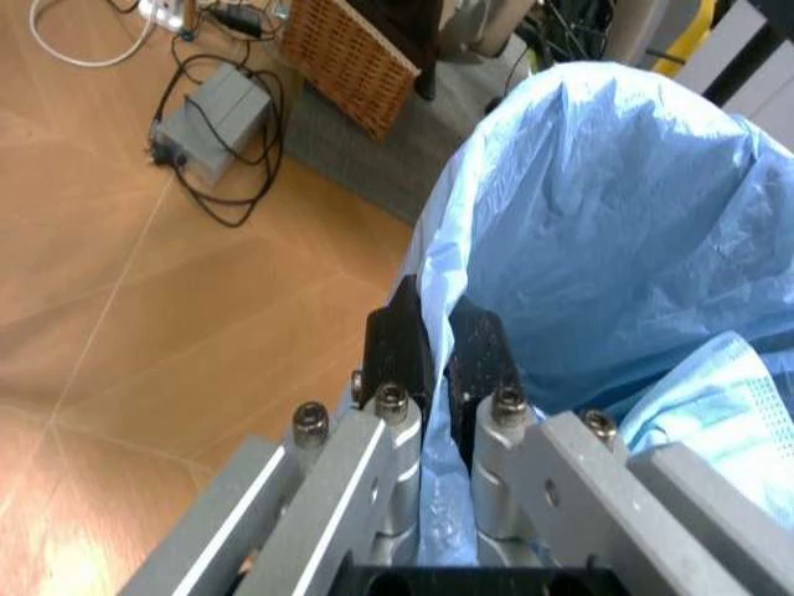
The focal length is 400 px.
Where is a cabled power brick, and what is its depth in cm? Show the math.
Position in the image: (232, 102)
Opposite edges: (179, 163), (249, 80)
Size in pixels = sqrt((249 - 179)^2 + (163 - 80)^2) = 109 px
Actual size: about 24.7 cm
Depth = focal length * actual size / size in pixels = 400 * 24.7 / 109 = 90.6 cm
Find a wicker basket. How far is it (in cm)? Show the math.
Position in the image: (331, 44)
Opposite edges: (320, 88), (375, 27)
Size in pixels = sqrt((375 - 320)^2 + (88 - 27)^2) = 82 px
Actual size: about 17.8 cm
Depth = focal length * actual size / size in pixels = 400 * 17.8 / 82 = 86.8 cm
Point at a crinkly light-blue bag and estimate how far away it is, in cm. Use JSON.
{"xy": [613, 214], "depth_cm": 17.2}
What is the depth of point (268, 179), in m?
0.954
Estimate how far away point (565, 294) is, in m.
0.195
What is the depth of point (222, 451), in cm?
67.8
